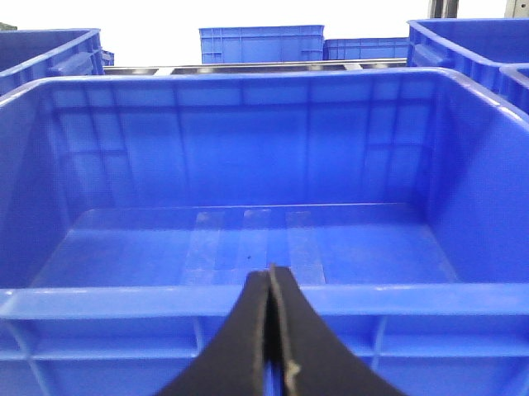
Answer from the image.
From the wrist camera view, how far is the box at (x=247, y=301) from the fingertips?
Answer: 2.5 centimeters
